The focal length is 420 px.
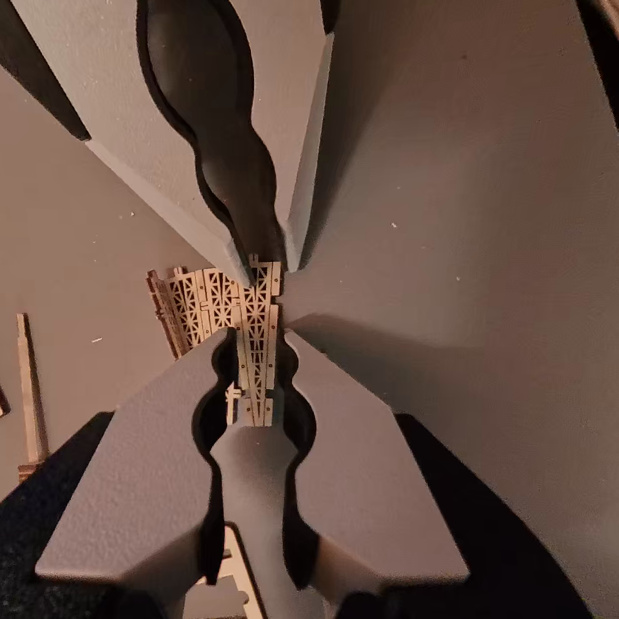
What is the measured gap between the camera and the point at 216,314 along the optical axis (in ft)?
0.517

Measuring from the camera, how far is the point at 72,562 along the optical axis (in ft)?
0.180

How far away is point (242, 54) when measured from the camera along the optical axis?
11.7cm

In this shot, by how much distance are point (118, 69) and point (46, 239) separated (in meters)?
0.101

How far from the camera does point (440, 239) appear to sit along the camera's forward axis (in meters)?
0.152

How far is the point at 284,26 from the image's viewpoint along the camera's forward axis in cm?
10.9

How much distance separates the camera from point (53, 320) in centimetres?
17.0

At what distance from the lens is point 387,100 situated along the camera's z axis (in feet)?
0.517

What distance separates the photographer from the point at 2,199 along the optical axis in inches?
6.97

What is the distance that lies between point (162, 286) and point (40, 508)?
0.106 meters

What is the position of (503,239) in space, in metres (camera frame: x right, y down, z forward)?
(0.059, -0.019, 0.149)

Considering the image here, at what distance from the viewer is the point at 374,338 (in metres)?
0.152

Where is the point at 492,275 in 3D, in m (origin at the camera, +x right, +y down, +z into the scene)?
(0.057, -0.008, 0.148)

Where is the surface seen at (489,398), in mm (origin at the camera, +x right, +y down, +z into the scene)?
(58, 32, 145)

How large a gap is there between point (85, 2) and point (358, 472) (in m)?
0.112
